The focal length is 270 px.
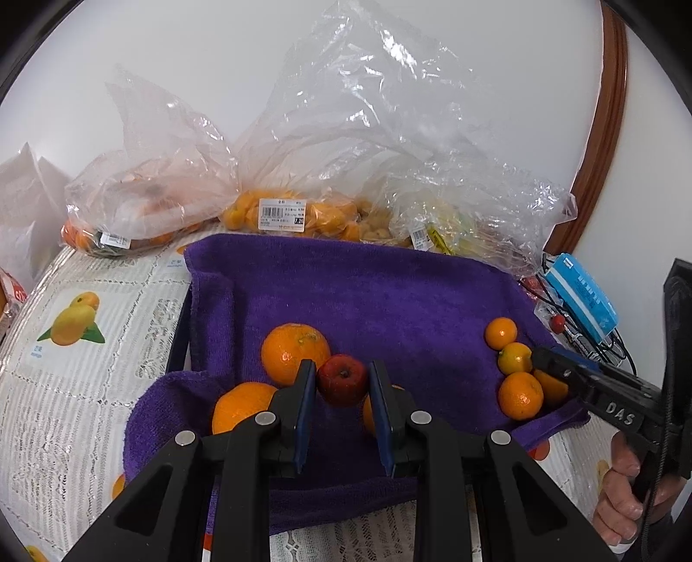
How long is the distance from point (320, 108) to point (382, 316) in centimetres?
17.0

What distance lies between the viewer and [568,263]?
30.7cm

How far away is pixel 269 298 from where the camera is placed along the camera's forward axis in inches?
8.46

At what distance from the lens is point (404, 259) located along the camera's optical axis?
0.863 ft

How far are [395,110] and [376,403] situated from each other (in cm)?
14.9

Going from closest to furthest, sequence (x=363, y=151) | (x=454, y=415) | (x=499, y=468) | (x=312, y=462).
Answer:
(x=499, y=468) → (x=312, y=462) → (x=454, y=415) → (x=363, y=151)

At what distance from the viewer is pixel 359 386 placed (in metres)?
0.110

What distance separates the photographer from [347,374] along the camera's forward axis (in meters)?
0.112

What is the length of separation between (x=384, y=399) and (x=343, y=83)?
0.166m

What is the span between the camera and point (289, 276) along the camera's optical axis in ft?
0.763

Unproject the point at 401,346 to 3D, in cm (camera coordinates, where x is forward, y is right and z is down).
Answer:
(20.8, 4.8, 3.7)

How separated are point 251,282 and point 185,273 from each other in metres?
0.069

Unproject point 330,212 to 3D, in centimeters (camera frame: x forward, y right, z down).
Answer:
(28.5, -1.2, -9.7)

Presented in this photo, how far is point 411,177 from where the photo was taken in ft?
0.821

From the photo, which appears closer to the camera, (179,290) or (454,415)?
(454,415)

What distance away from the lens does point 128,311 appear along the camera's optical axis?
17.0cm

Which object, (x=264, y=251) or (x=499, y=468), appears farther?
(x=264, y=251)

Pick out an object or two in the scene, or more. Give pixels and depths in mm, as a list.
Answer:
- small red apple (343, 381): 109 mm
- purple towel (368, 294): 246 mm
